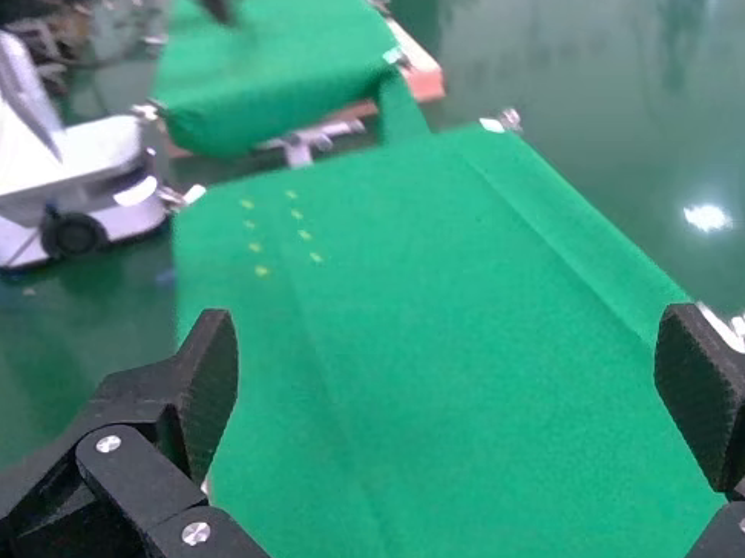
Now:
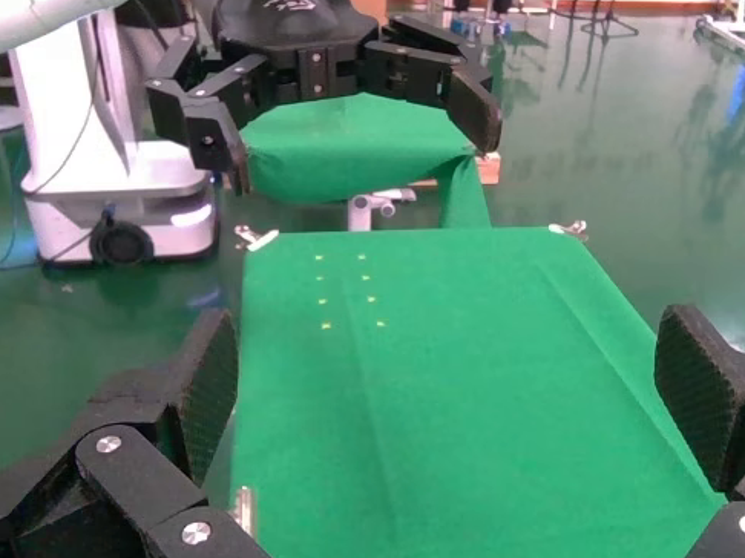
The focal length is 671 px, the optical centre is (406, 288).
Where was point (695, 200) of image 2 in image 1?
[650, 70]
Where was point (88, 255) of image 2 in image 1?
[42, 253]
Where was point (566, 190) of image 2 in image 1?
[524, 88]
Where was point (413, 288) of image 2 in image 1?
[348, 217]
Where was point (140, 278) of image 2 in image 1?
[101, 265]
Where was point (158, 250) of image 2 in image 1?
[112, 234]
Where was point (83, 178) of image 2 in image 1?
[16, 177]
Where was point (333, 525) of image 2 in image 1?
[288, 471]
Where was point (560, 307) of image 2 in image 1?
[500, 204]
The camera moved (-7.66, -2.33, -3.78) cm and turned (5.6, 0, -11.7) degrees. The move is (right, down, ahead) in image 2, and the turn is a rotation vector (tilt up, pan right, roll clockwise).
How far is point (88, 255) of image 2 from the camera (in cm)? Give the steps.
Same point in image 1: (42, 253)
Lens distortion: small
Without the rotation = (42, 253) rotated by (-5.6, 0, 11.7) degrees = (52, 245)
Shift in x = 52 - 88 = -36 px
Pixels from centre = 52 - 406 = -354 px
Depth = (focal length * move right - pixels from centre * move ahead) / shift = (671 * (-7.66) - (-354) * (-3.78)) / (-36) = (-5139.86 - 1338.12) / (-36) = -6477.98 / (-36) = 179.9 cm
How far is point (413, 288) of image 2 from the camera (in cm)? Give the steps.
Same point in image 1: (348, 217)
Lens distortion: small
Without the rotation = (348, 217) rotated by (-5.6, 0, 11.7) degrees = (357, 272)
Shift in x = 357 - 413 = -56 px
Pixels from centre = 357 - 406 = -49 px
Depth = (focal length * move right - pixels from centre * move ahead) / shift = (671 * (-7.66) - (-49) * (-3.78)) / (-56) = (-5139.86 - 185.22) / (-56) = -5325.08 / (-56) = 95.1 cm
